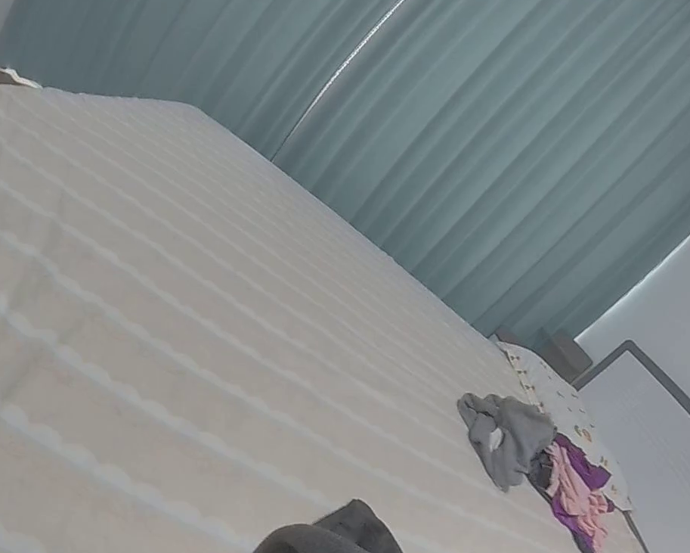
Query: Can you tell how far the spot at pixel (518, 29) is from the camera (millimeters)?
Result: The depth of the spot at pixel (518, 29) is 1444 millimeters.
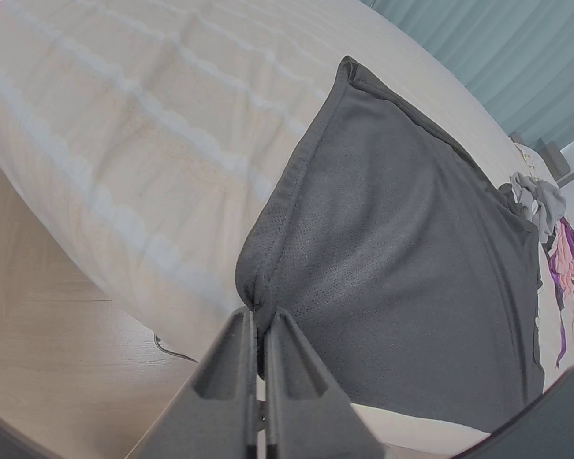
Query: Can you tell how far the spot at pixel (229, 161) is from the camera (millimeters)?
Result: The depth of the spot at pixel (229, 161) is 149 millimeters.
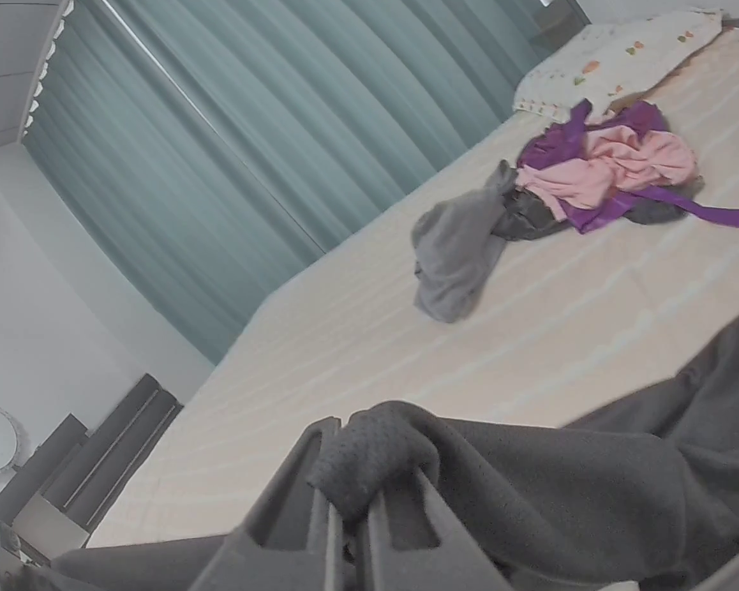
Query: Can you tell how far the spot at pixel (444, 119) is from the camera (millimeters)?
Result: The depth of the spot at pixel (444, 119) is 1428 millimeters.
